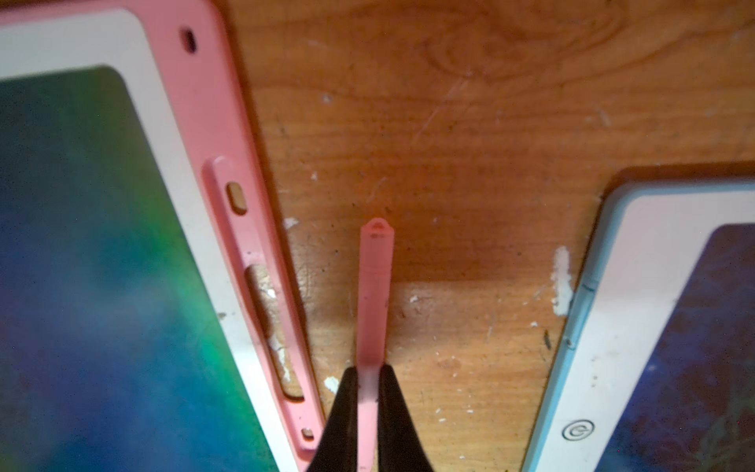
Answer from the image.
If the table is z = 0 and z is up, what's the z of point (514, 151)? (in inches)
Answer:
It's 0.0 inches up.
